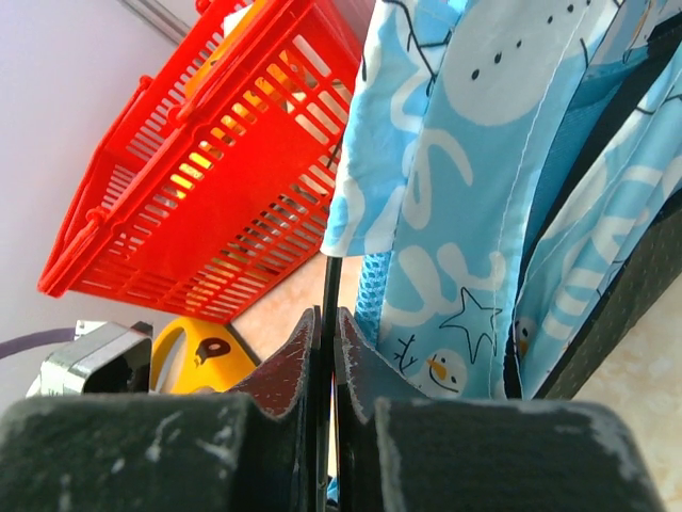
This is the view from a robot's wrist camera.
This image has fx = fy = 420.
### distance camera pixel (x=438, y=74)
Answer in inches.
~4.3 in.

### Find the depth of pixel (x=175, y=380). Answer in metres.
~0.649 m.

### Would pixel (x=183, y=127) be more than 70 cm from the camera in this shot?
No.

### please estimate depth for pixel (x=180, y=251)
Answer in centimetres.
~47.2 cm.

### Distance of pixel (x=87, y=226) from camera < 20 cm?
No.

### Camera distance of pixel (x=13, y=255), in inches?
~23.0 in.

